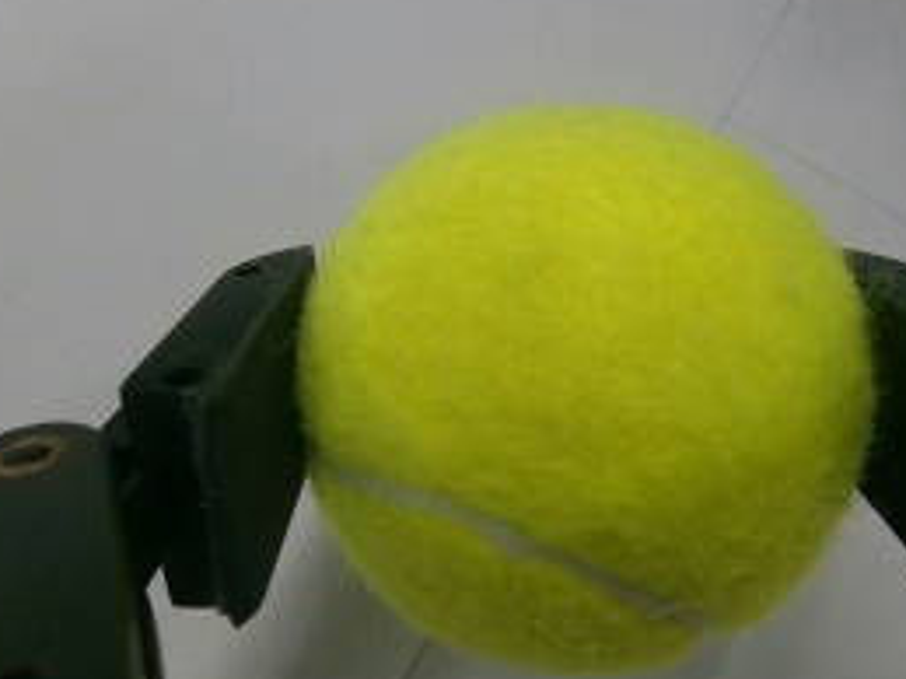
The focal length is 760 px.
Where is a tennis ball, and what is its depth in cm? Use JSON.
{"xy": [585, 362], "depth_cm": 7.7}
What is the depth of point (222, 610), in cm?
8.2
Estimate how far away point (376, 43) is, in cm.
16.7
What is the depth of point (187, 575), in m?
0.08
